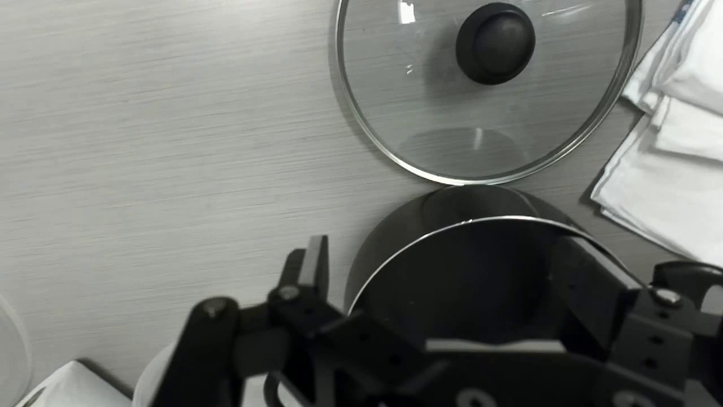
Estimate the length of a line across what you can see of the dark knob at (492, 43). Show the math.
True size ≈ 5.6 cm
Opposite edges: (456, 43), (535, 43)
Size in pixels = 535 - 456 = 79 px
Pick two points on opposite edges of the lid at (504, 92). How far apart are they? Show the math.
True size ≈ 24.0 cm
Opposite edges: (343, 92), (620, 92)
Size in pixels = 620 - 343 = 277 px
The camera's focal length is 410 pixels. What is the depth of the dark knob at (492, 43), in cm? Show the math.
Depth = focal length · true size / size in pixels = 410 · 5.6 / 79 = 29.1 cm
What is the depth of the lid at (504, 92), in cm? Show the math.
Depth = focal length · true size / size in pixels = 410 · 24.0 / 277 = 35.5 cm
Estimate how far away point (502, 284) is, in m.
0.418
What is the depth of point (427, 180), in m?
0.395
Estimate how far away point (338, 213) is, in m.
0.408
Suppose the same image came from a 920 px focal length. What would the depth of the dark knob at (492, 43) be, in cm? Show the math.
Depth = focal length · true size / size in pixels = 920 · 5.6 / 79 = 65.2 cm
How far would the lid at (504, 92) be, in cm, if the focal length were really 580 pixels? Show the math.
Depth = focal length · true size / size in pixels = 580 · 24.0 / 277 = 50.3 cm
